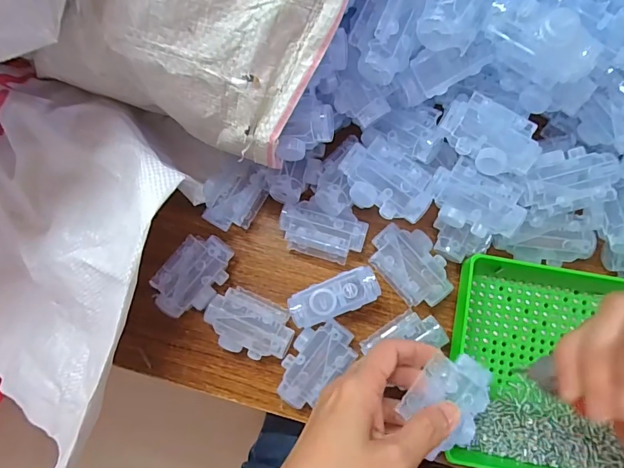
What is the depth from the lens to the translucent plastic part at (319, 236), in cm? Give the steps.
Opposite edges: (279, 217), (364, 241)
Real span parallel to the image plane ≈ 7.2 cm
Apparent span = √((364 - 279)² + (241 - 217)²) = 88 px
Focal length ≈ 420 px
Distance = focal length × real span / apparent span = 420 × 7.2 / 88 = 34.4 cm
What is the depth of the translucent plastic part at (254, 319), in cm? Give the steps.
Opposite edges: (207, 306), (290, 344)
Real span parallel to the image plane ≈ 7.4 cm
Apparent span = √((290 - 207)² + (344 - 306)²) = 91 px
Distance = focal length × real span / apparent span = 420 × 7.4 / 91 = 34.2 cm
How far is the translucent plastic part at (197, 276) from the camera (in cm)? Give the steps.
Opposite edges: (222, 240), (162, 311)
Real span parallel to the image plane ≈ 7.6 cm
Apparent span = √((222 - 162)² + (311 - 240)²) = 93 px
Distance = focal length × real span / apparent span = 420 × 7.6 / 93 = 34.3 cm
